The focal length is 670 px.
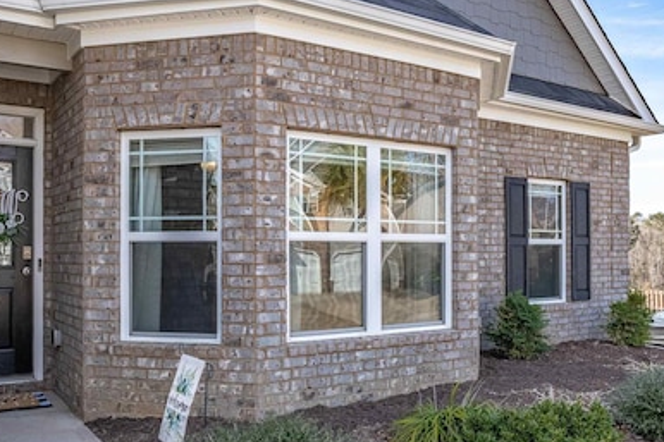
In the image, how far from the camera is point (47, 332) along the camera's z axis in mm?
6187

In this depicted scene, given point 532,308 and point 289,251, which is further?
point 532,308

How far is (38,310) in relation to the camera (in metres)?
6.23

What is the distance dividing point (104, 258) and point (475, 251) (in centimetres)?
335

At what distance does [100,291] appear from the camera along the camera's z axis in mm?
5242

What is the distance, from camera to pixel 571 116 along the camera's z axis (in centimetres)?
898

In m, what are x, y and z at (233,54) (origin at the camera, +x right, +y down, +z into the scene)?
(-0.75, -1.26, 5.14)

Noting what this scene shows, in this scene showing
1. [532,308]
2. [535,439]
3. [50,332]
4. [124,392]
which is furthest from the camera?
[532,308]

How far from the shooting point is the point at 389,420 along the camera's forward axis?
4951 mm

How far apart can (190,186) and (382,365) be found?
2188 millimetres

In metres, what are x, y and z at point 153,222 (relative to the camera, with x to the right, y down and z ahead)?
(-1.42, 0.02, 5.36)

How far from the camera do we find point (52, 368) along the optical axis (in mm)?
6141

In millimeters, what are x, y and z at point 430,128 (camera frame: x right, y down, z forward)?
(892, -834, 6097)

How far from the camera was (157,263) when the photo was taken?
211 inches

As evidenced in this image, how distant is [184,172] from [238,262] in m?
0.87

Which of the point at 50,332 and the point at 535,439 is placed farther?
the point at 50,332

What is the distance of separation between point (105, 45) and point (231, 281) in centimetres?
212

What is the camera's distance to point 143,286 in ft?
17.6

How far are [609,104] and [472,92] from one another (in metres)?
4.68

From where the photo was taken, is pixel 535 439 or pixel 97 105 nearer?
pixel 535 439

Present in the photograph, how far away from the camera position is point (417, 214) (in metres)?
6.16

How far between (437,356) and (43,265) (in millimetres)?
3740

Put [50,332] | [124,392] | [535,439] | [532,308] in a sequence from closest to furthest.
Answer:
[535,439], [124,392], [50,332], [532,308]
